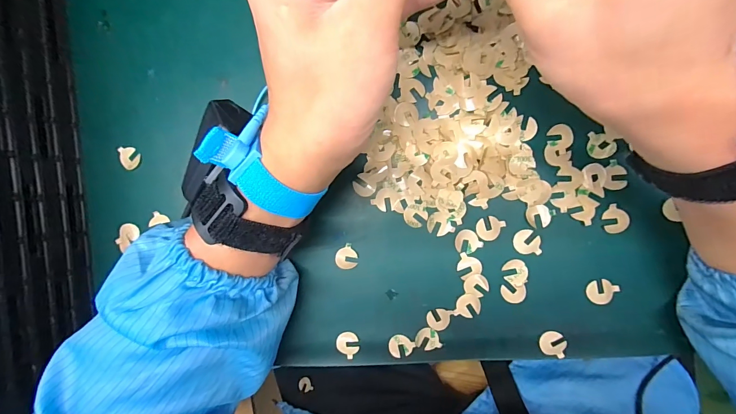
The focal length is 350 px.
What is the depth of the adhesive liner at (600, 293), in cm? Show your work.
Endpoints: (585, 291), (620, 291)
True span ≈ 2.4 cm
Apparent span = 620 - 585 = 35 px
Depth = focal length · true span / apparent span = 350 · 2.4 / 35 = 24.0 cm
